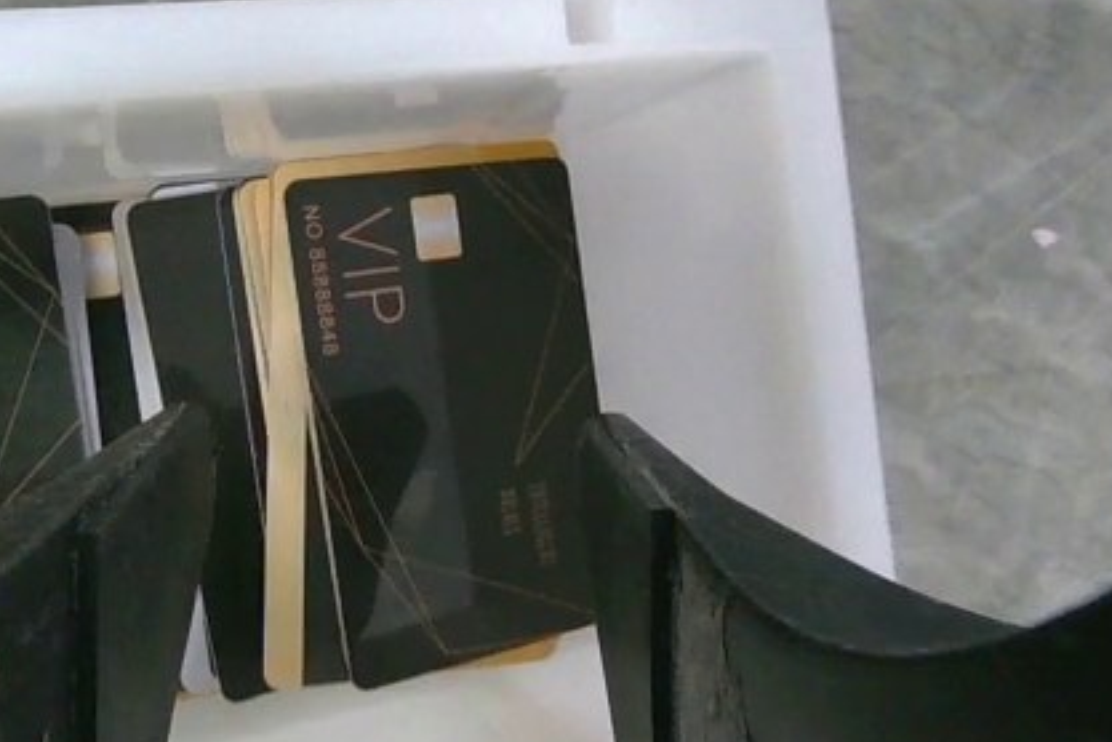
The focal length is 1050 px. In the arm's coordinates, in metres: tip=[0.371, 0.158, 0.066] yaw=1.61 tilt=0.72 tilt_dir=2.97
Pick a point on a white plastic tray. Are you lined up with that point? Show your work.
White plastic tray: pixel (644, 94)
Going straight down, the gripper lands at: (387, 369)
Error right in the picture: about 0.035 m
Error up in the picture: about 0.045 m
Picture right, in the arm's axes = (cos(yaw), sin(yaw)) = (cos(1.61), sin(1.61)) = (-0.039, 0.999)
Picture up, in the arm's axes = (-sin(yaw), cos(yaw)) = (-0.999, -0.039)
Move = error right * picture right + error up * picture up = 0.035 * (-0.039, 0.999) + 0.045 * (-0.999, -0.039) = (-0.046, 0.033) m
New position = tip + move = (0.371, 0.158) + (-0.046, 0.033) = (0.325, 0.191) m
Length of the move = sqrt((-0.046)^2 + 0.033^2) = 0.057 m
Lined up (within 0.02 m)? 0.057 >= 0.02, so no
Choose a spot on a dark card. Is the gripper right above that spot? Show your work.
Dark card: pixel (444, 313)
Going straight down, the gripper lands at: (387, 369)
Error right in the picture: about 0.010 m
Error up in the picture: about 0.009 m
Picture right, in the arm's axes = (cos(yaw), sin(yaw)) = (cos(1.61), sin(1.61)) = (-0.039, 0.999)
Picture up, in the arm's axes = (-sin(yaw), cos(yaw)) = (-0.999, -0.039)
Move = error right * picture right + error up * picture up = 0.010 * (-0.039, 0.999) + 0.009 * (-0.999, -0.039) = (-0.009, 0.010) m
New position = tip + move = (0.371, 0.158) + (-0.009, 0.010) = (0.362, 0.168) m
Length of the move = sqrt((-0.009)^2 + 0.010^2) = 0.013 m
Lined up (within 0.02 m)? 0.013 < 0.02, so yes
